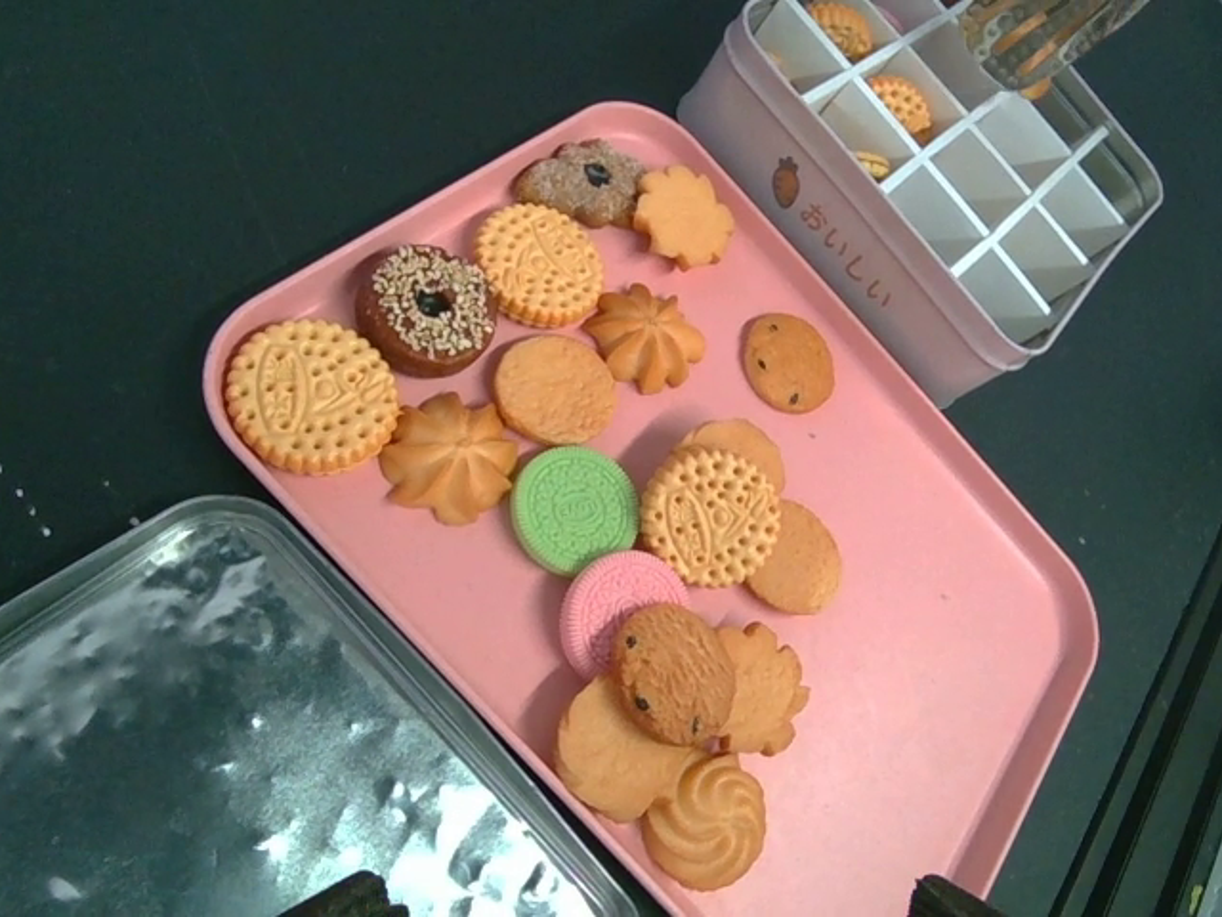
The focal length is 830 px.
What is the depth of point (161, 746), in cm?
21.0
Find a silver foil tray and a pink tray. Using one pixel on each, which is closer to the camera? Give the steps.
Silver foil tray: pixel (180, 744), depth ≈ 21.1 cm
Pink tray: pixel (949, 648), depth ≈ 32.5 cm
Depths: 21.1 < 32.5
Closer: silver foil tray
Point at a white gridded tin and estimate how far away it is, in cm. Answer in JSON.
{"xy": [1045, 190], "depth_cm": 36.3}
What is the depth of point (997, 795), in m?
0.311
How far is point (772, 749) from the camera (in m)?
0.265
